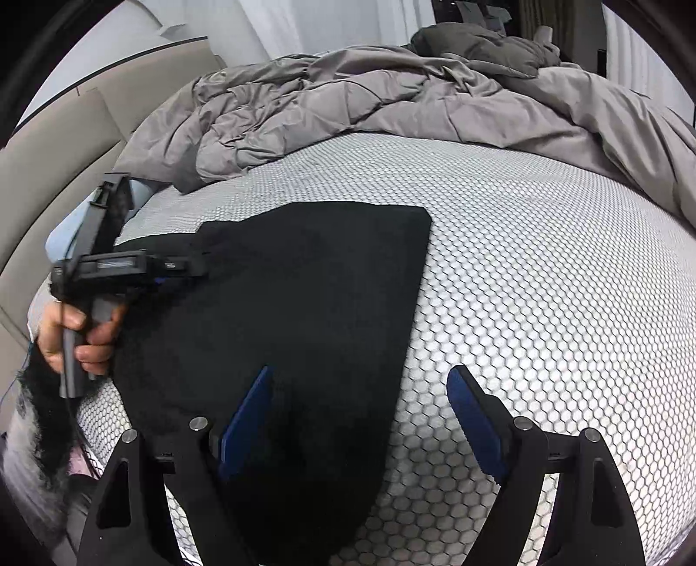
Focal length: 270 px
Operator: Work out how far the point at (423, 452) is from the camera's viewpoint. (Unit: mm) Tell me briefly.
Robot: Estimated at 127 mm.
Operator: Estimate how far from the lens the point at (353, 127) is. (Unit: mm) Tell me briefly.
Robot: 530 mm, roughly.
Operator: the camera and the point at (293, 395) less than 300 mm apart? True or false?
Robot: true
Operator: Tell me the distance from the viewpoint to the point at (425, 90). (Unit: mm) Tell me briefly.
Robot: Approximately 451 mm.
